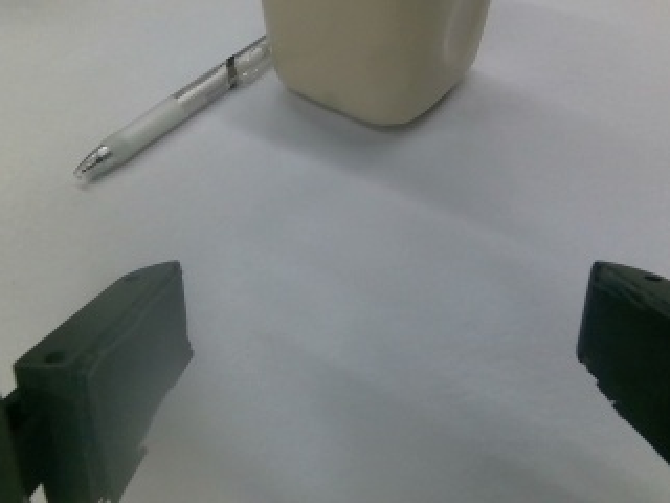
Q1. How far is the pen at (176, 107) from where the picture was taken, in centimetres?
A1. 20.6

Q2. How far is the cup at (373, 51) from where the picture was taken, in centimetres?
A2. 17.0

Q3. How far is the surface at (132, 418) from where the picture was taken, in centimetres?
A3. 7.2

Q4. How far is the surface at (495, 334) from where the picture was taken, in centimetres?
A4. 14.2

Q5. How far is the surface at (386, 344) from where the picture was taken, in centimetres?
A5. 14.1

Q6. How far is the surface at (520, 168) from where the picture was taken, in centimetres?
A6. 18.7

